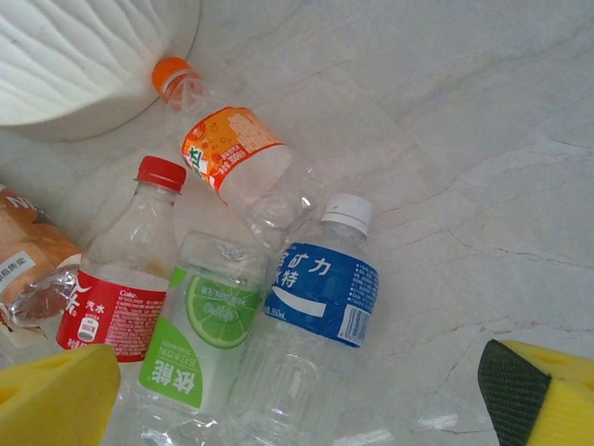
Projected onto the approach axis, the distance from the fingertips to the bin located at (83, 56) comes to 16 cm.
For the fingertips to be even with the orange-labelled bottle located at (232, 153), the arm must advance 14 cm.
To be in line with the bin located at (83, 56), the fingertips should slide 12 cm left.
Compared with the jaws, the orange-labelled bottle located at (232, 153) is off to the left.
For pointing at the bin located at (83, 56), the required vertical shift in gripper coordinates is up.
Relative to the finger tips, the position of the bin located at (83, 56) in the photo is higher.
